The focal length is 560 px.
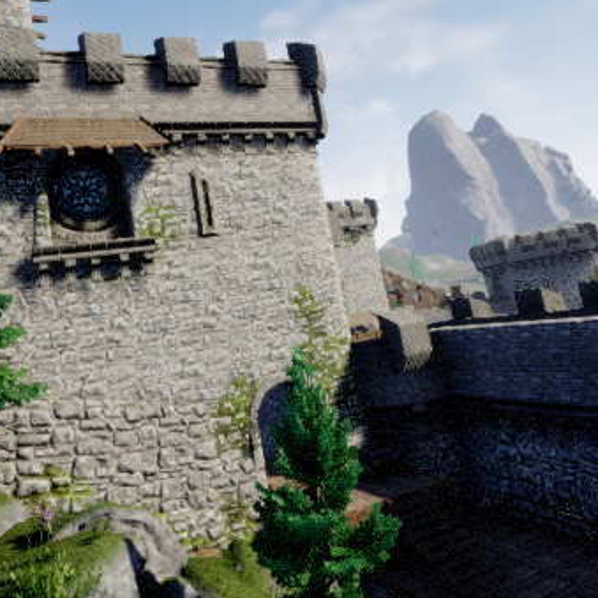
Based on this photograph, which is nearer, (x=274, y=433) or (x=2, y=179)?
(x=274, y=433)

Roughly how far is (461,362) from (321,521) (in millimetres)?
12308

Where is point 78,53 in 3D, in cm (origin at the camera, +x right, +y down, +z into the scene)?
(-809, -898, 1890)

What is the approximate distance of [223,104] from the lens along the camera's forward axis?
21.5 meters

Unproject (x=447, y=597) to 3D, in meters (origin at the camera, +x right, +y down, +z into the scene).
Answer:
(4.06, 8.34, 18.15)

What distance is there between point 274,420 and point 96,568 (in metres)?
14.9

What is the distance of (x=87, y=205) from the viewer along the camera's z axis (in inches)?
781

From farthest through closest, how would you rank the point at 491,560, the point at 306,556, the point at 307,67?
the point at 307,67 > the point at 491,560 > the point at 306,556

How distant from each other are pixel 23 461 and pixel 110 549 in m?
5.32

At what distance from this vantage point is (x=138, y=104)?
1983 centimetres

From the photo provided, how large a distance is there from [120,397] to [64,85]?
11.2m

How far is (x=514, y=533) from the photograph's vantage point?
21.8m

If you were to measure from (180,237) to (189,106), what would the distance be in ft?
16.9

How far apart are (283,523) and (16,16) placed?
24109 millimetres

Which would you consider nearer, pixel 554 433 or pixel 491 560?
pixel 491 560

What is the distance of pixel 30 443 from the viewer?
17.0m

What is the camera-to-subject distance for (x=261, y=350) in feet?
71.5

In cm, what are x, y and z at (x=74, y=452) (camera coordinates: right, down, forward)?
(-705, 471, 1769)

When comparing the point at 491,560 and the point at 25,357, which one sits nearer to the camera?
the point at 25,357

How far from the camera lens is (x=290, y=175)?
23139mm

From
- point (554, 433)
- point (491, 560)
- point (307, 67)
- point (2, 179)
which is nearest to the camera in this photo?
point (2, 179)

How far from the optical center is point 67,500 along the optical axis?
17.3 metres

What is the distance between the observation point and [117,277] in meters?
19.4
